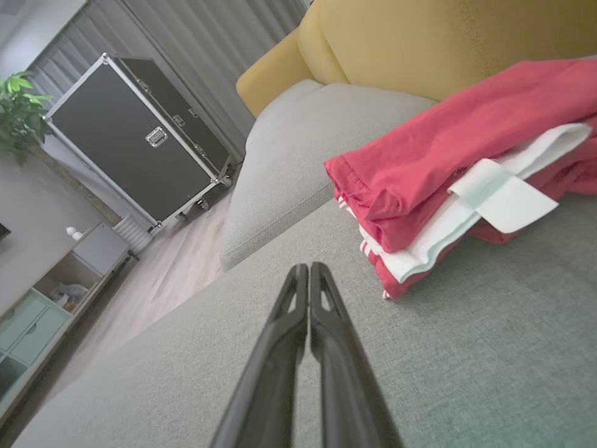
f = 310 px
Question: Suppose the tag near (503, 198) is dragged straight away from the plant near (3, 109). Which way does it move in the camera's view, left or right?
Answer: right

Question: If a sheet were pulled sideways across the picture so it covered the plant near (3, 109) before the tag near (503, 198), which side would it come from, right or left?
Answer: left

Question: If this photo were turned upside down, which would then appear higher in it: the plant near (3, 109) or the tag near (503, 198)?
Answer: the tag

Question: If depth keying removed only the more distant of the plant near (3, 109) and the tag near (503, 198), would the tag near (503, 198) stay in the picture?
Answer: yes

